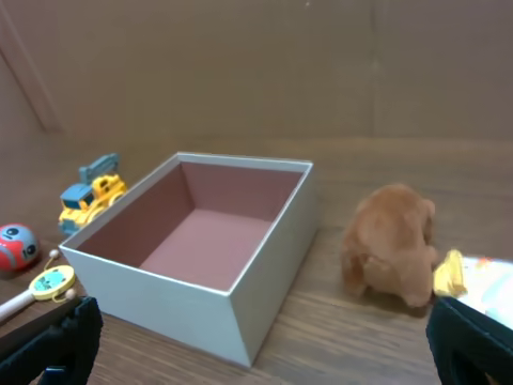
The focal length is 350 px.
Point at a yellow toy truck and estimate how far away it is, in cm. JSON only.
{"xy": [93, 194], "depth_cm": 48.1}
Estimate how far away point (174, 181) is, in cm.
45.9
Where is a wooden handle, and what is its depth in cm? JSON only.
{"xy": [4, 310], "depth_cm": 37.7}
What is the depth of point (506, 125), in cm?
53.0
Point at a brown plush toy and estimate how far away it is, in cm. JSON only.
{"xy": [389, 260], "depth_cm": 29.1}
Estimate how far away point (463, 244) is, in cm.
36.9
